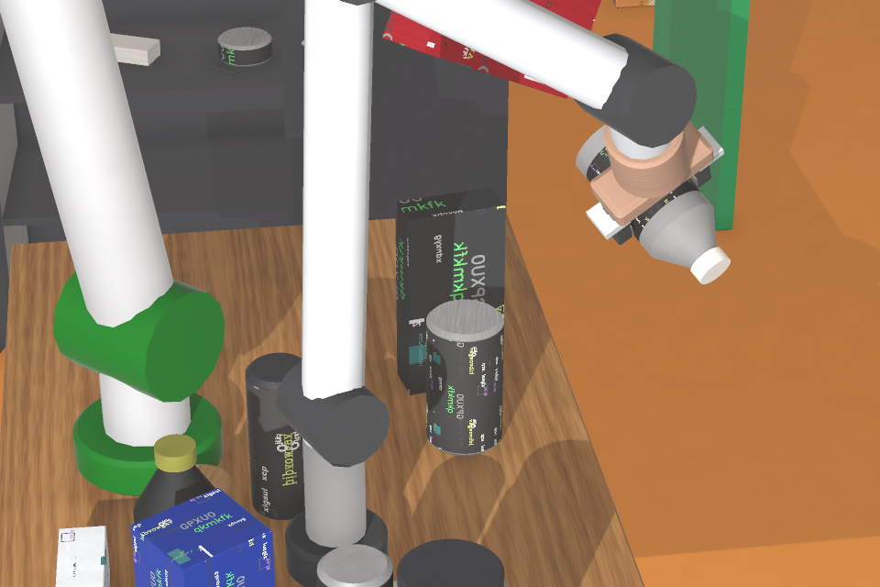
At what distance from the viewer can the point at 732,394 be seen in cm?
333.8

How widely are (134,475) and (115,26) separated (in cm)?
184.0

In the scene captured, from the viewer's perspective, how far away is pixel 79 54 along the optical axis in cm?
157.3

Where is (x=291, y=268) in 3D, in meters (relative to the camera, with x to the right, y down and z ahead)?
(-0.148, -0.025, 2.130)

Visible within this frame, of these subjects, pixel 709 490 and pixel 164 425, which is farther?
pixel 709 490

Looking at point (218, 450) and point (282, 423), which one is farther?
point (218, 450)

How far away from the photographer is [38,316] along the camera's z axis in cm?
204.8

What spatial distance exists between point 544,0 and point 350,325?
1.852ft

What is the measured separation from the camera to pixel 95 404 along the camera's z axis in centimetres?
185.0

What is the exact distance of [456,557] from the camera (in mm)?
1480

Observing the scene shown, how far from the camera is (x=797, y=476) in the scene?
314.6 cm

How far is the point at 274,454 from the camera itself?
1726 millimetres

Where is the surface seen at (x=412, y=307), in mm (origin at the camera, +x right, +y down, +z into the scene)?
(-25, 12, 1882)

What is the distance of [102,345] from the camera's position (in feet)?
5.714

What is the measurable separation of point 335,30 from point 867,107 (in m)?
2.940

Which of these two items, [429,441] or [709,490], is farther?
[709,490]

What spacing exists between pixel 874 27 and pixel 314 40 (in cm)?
331.3

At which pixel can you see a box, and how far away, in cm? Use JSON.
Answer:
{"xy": [444, 266], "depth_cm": 187.2}
